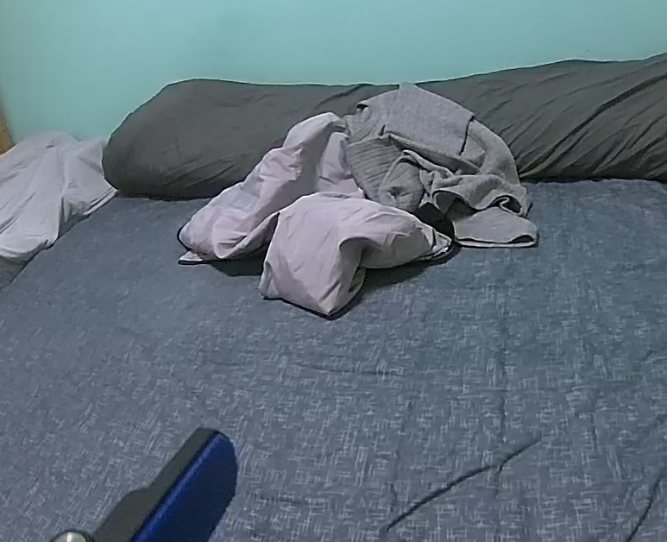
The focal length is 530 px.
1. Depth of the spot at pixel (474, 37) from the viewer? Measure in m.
about 1.206 m
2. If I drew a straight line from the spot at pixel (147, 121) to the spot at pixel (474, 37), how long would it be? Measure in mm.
about 848 mm
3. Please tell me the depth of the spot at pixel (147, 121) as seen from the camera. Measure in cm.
about 125.8 cm
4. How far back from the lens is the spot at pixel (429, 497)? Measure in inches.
about 18.3 in
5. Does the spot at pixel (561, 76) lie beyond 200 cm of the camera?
nope
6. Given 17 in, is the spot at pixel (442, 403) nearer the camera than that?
nope
